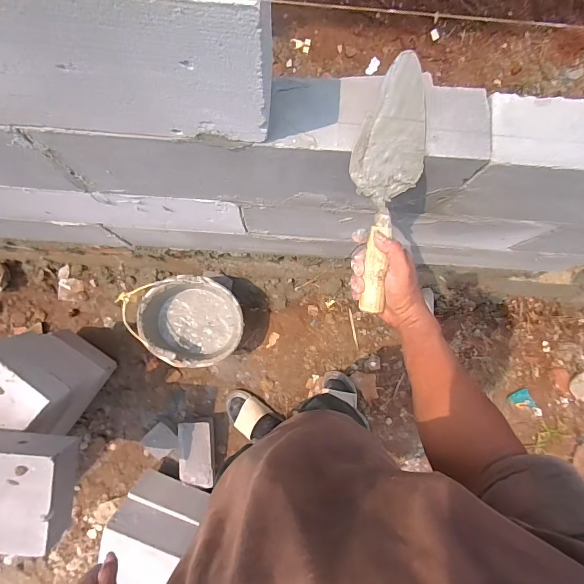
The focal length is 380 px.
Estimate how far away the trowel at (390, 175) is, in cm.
47.5
